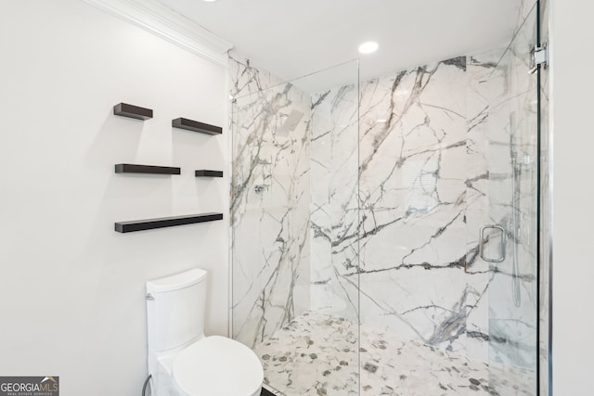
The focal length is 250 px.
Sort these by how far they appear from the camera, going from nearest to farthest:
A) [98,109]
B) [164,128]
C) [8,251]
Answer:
1. [8,251]
2. [98,109]
3. [164,128]

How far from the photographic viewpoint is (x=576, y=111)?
2.66ft

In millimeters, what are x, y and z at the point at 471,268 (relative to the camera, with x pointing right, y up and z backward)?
(1478, -596, -2111)

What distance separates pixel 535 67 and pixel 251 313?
2.34m

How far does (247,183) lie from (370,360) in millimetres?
1796

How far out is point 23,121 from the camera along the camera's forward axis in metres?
1.10

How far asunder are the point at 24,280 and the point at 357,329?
1.84 meters

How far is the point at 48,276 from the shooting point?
1.16 meters

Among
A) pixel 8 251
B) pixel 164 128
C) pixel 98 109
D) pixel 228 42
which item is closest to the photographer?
pixel 8 251

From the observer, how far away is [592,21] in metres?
0.78

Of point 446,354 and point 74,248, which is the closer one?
point 74,248

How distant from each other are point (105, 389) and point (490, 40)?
339 cm

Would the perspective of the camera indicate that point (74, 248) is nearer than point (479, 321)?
Yes

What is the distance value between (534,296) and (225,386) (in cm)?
144

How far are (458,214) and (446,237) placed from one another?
226 mm

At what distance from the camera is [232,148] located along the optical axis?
2.06m

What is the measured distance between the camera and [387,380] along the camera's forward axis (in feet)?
6.01

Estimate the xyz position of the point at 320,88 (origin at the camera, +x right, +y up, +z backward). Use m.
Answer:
(0.18, 0.83, -1.88)

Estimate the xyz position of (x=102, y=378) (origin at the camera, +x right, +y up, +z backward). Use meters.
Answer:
(-1.03, -0.96, -1.32)

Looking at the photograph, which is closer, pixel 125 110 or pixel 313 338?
pixel 125 110

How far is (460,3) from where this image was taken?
4.93ft

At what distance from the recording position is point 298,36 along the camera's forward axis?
1.84 metres

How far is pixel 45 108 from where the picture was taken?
116cm
